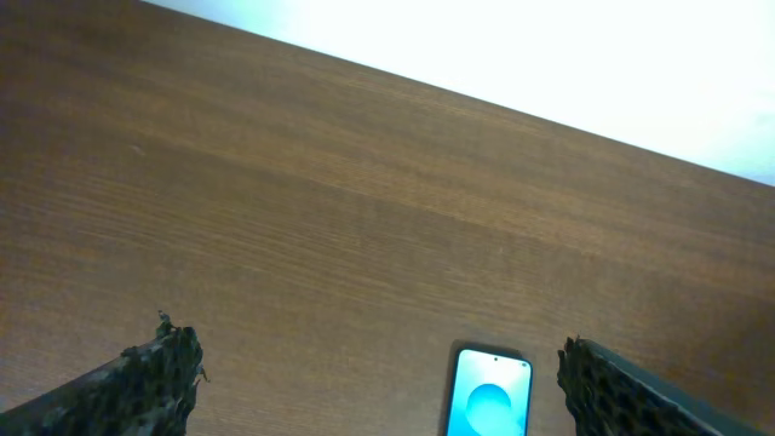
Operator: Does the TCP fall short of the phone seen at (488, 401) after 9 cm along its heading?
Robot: Yes
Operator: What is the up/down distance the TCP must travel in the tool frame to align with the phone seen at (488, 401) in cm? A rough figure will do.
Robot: 24 down
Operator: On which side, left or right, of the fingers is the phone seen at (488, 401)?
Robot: right
